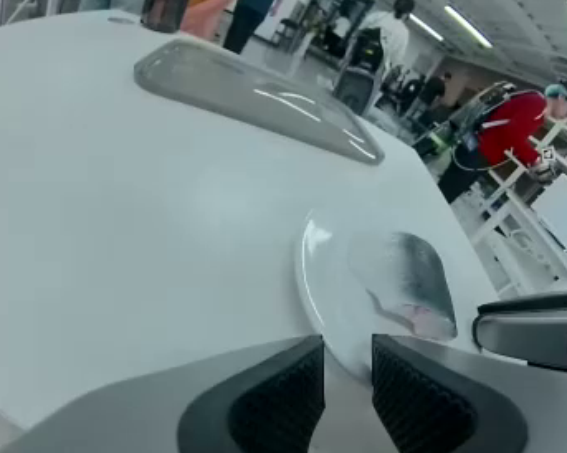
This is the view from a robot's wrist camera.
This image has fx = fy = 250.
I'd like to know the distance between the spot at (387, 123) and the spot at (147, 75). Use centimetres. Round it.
It's about 285 cm.
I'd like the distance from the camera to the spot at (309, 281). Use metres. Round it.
0.15 m from the camera.
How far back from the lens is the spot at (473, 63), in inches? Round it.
Its depth is about 140 in.
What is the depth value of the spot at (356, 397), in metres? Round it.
0.11 m or so.
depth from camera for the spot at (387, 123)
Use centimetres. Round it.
Roughly 256 cm.
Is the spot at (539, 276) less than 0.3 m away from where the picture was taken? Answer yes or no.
no
